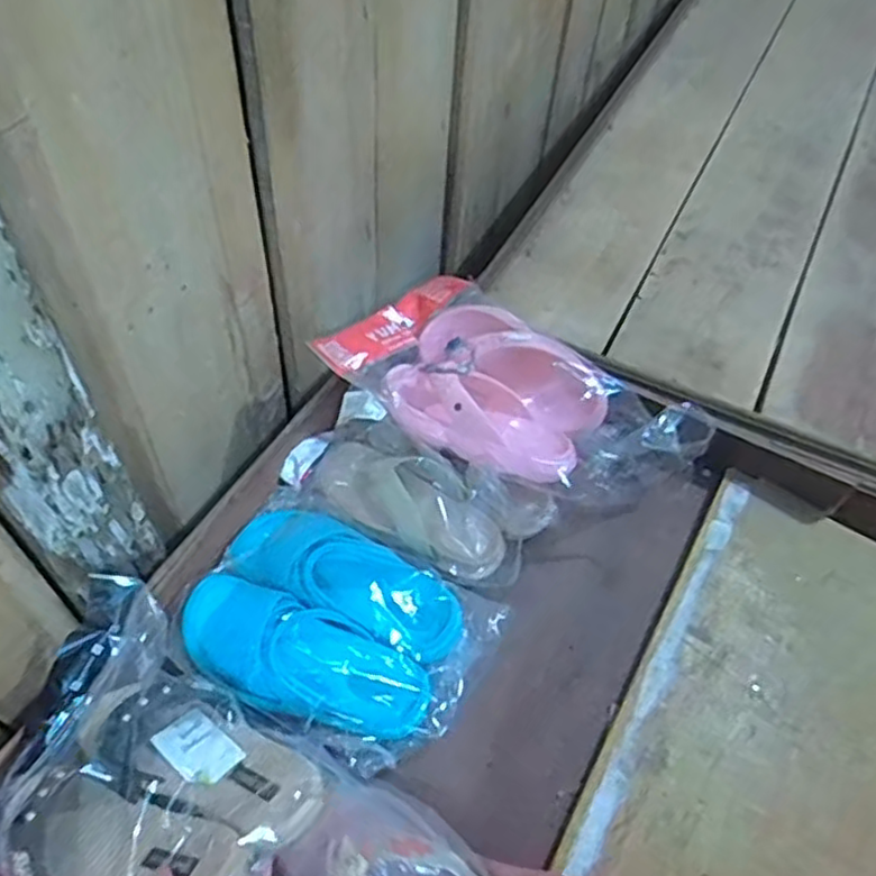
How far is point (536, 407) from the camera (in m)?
0.738
